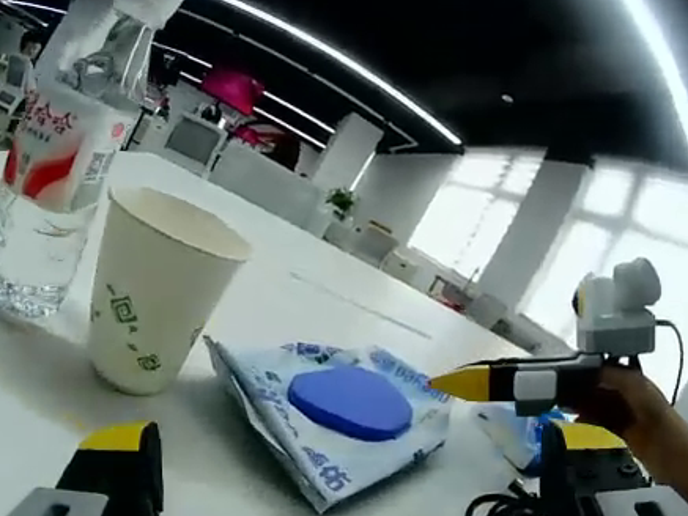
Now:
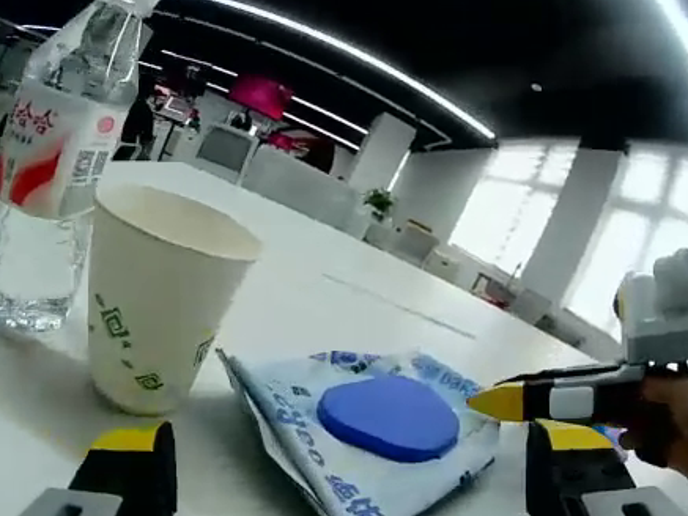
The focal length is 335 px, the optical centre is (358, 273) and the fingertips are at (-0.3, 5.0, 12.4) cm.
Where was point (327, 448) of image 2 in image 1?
[300, 424]
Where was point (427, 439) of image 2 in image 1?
[385, 422]
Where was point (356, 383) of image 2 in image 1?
[320, 371]
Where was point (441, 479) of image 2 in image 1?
[397, 455]
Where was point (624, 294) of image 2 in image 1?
[583, 293]
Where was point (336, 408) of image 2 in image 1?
[304, 392]
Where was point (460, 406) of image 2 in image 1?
[413, 396]
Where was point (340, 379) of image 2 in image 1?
[306, 368]
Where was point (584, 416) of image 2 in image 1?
[548, 397]
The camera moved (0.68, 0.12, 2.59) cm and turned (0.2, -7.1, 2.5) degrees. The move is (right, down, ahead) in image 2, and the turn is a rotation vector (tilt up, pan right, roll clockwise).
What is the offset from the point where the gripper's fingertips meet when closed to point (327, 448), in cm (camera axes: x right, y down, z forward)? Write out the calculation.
Same point in image 1: (300, 424)
Lens distortion: too large to triangulate
Estimated depth ~ 12.9 cm
Right of the camera ~ -1.3 cm
Down from the camera ~ 7.5 cm
Offset = (right, down, depth) - fingertips = (-1.3, 7.5, 12.9) - (-0.3, 5.0, 12.4) = (-1.0, 2.5, 0.5) cm
Between the fingers? no
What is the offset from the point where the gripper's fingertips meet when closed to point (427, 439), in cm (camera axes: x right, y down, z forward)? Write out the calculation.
Same point in image 1: (385, 422)
Lens distortion: too large to triangulate
Estimated depth ~ 16.7 cm
Right of the camera ~ 3.9 cm
Down from the camera ~ 9.3 cm
Offset = (right, down, depth) - fingertips = (3.9, 9.3, 16.7) - (-0.3, 5.0, 12.4) = (4.2, 4.3, 4.3) cm
Between the fingers? no
